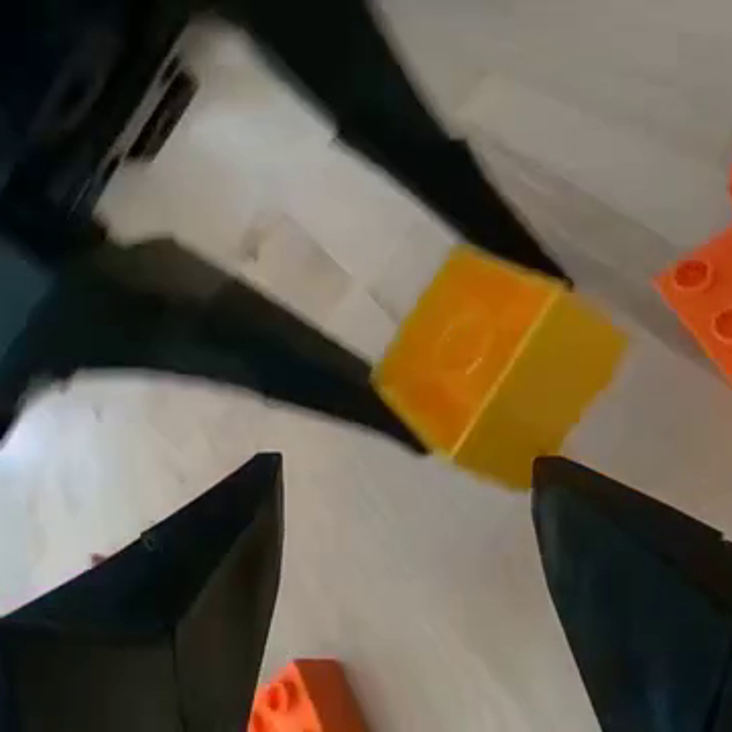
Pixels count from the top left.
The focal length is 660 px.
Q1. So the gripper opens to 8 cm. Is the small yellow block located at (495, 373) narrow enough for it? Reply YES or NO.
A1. YES

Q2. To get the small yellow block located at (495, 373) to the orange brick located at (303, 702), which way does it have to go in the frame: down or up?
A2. Down

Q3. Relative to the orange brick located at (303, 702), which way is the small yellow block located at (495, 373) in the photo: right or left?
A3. Right

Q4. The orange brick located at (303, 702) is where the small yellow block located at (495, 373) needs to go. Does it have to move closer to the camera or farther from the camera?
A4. Farther

